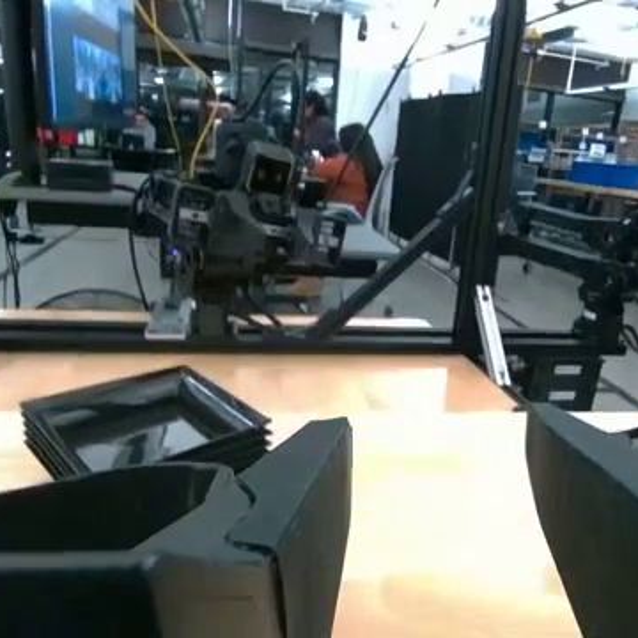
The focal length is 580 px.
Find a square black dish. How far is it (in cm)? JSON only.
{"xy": [153, 417], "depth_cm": 21.9}
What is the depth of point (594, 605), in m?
0.08
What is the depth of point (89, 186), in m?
1.10
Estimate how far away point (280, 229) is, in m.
0.59
